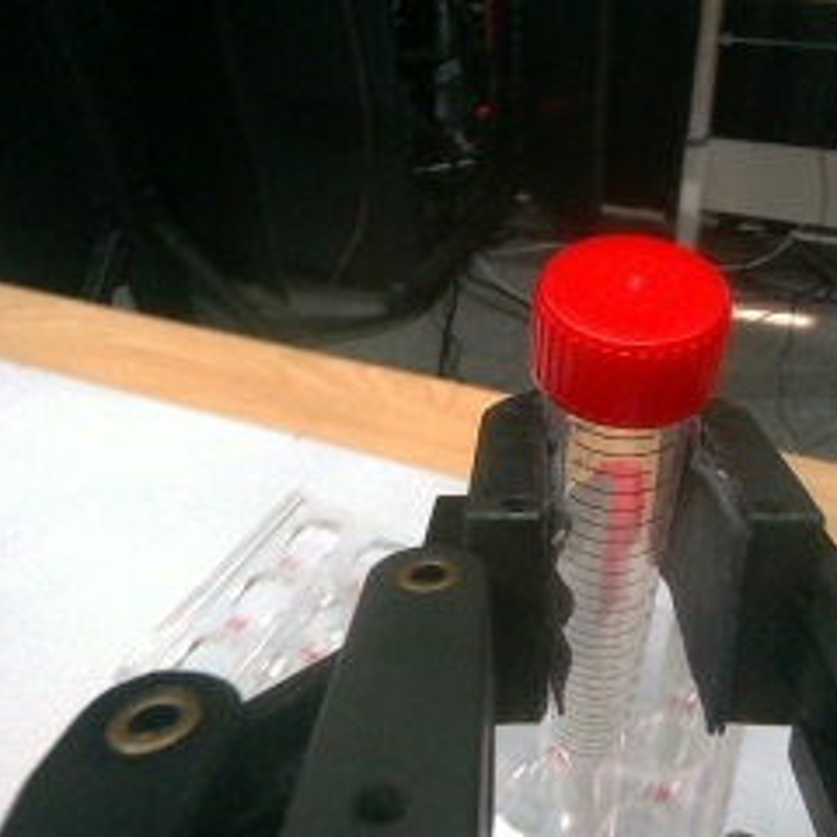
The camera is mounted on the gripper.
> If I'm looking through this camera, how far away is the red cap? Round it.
7 cm.
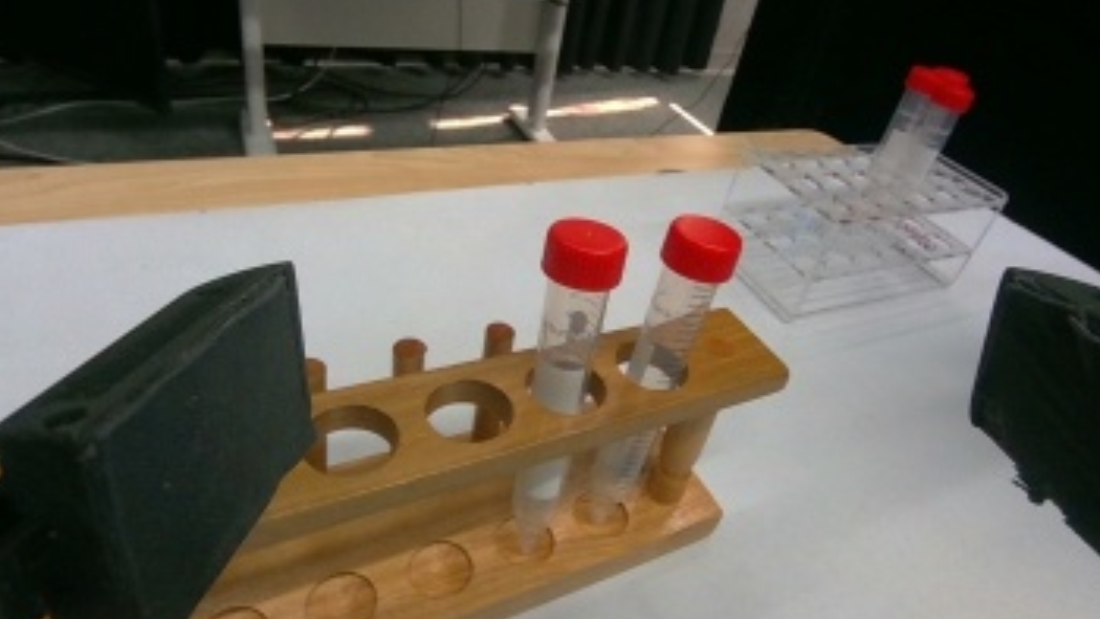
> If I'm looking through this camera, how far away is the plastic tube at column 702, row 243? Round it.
18 cm.
